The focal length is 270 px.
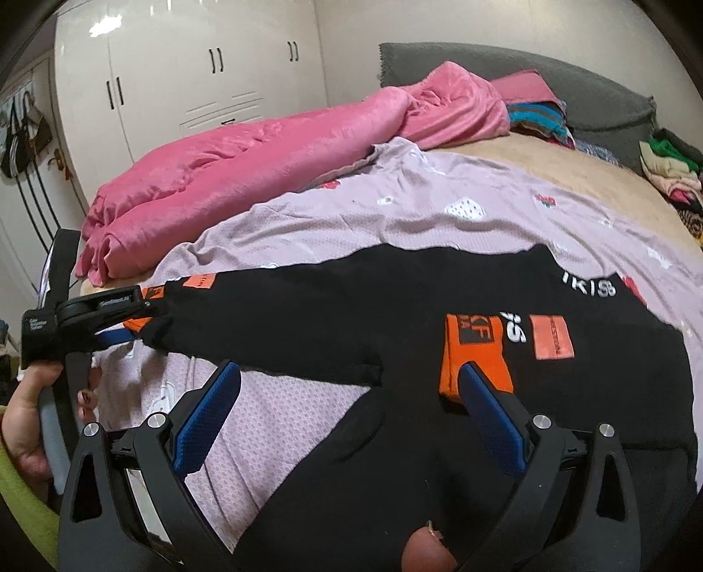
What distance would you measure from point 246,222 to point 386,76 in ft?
6.757

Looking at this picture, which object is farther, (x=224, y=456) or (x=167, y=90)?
(x=167, y=90)

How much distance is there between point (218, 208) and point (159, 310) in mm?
207

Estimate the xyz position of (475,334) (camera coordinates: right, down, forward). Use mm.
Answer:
(104, 37, 202)

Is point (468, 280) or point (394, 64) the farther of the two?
point (394, 64)

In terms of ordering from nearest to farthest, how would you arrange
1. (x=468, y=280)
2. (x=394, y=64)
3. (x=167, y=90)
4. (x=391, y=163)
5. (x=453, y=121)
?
(x=468, y=280), (x=391, y=163), (x=453, y=121), (x=167, y=90), (x=394, y=64)

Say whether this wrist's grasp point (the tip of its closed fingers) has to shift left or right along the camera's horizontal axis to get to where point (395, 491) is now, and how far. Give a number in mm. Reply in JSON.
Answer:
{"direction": "right", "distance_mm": 26}

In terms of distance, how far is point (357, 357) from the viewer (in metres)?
0.201

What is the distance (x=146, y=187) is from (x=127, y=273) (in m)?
0.178

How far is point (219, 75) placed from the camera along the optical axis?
4.448ft

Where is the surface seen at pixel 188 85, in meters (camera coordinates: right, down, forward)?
(-1.128, -1.418, 1.220)

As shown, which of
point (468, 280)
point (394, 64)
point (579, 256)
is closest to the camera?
point (468, 280)

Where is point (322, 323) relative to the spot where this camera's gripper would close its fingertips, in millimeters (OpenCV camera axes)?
(-24, -6, 103)

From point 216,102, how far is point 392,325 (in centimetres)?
216.0

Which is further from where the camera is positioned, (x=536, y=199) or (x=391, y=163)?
(x=391, y=163)

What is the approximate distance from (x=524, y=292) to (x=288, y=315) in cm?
23.2

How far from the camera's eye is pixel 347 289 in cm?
25.6

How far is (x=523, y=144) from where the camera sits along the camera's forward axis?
88.7 cm

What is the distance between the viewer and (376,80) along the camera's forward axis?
1873 mm

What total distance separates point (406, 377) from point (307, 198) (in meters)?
0.364

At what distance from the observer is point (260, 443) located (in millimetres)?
158

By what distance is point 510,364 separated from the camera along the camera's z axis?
0.177 meters

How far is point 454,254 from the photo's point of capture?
0.274m

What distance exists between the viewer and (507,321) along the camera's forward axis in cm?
20.4

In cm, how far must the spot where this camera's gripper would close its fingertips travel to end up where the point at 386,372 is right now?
6.6

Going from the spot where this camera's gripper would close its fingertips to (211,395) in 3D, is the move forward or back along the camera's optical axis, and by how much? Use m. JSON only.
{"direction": "back", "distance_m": 0.048}

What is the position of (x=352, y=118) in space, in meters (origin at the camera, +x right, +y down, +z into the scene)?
(0.008, -0.416, 0.567)
